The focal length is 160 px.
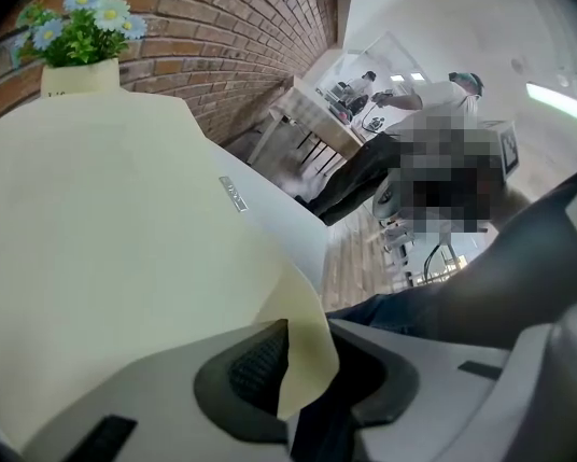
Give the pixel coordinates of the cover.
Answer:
(111, 217)

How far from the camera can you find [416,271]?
2.32 meters

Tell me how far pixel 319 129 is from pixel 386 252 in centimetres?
222.9

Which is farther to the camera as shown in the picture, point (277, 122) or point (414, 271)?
point (414, 271)

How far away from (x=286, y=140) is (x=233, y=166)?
7.383 feet

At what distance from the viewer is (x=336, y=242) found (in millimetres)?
1692

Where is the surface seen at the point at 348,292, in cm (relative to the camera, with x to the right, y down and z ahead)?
(58.1, 59.5, 144.9)

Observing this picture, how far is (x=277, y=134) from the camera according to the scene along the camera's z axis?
2073 mm

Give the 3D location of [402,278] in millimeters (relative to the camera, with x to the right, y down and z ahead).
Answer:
(1984, 809, 2394)

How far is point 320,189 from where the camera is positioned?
80.58 inches

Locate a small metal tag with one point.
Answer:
(233, 194)

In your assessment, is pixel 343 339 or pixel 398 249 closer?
pixel 343 339

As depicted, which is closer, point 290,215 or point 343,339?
point 343,339

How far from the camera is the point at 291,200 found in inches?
10.99

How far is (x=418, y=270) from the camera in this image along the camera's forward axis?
7.554ft

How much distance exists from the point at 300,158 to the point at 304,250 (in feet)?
7.05

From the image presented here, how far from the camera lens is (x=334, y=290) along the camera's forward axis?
1.35 meters

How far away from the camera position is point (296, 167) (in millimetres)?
1964

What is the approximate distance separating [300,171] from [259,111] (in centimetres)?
83.3
